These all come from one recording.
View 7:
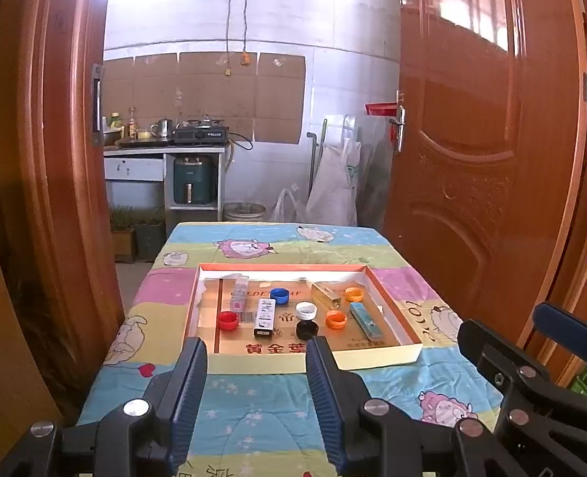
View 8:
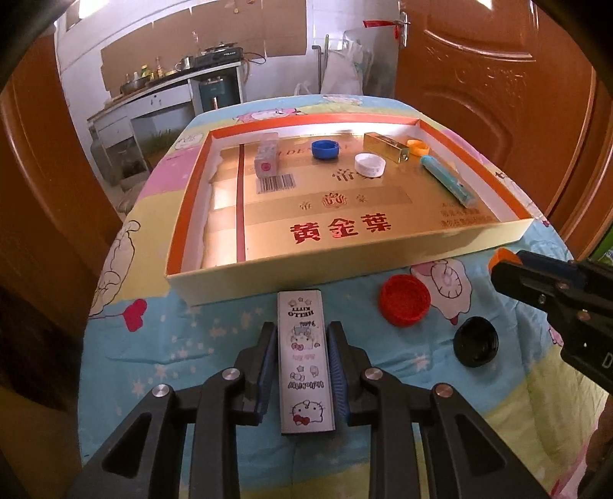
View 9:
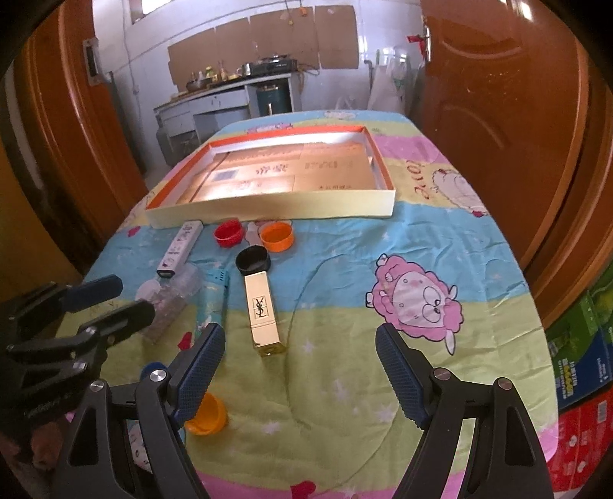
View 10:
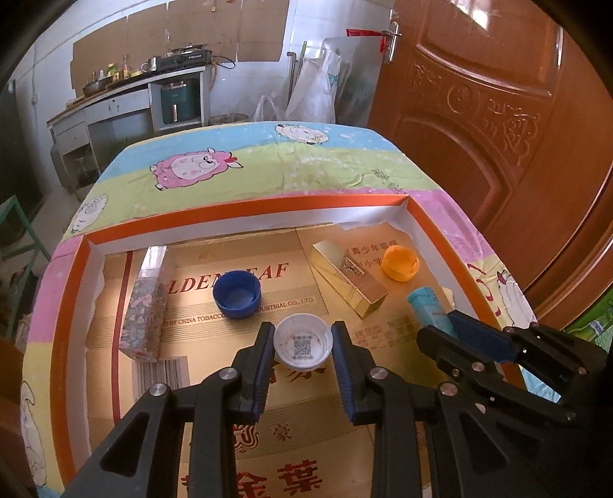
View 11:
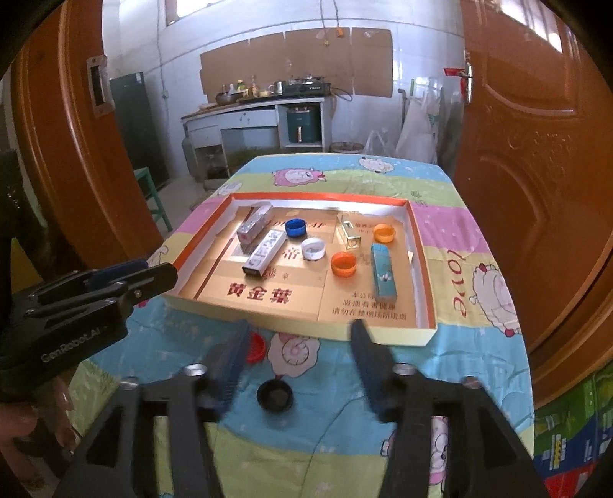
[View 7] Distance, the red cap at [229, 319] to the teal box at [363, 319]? 0.194 metres
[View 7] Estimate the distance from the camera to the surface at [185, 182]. 1.874 metres
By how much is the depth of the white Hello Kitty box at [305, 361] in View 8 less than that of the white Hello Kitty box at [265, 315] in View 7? 0.330 metres
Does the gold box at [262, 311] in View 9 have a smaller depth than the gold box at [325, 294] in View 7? yes
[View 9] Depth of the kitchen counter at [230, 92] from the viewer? 1.342 metres
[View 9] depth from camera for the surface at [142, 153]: 2.180 metres
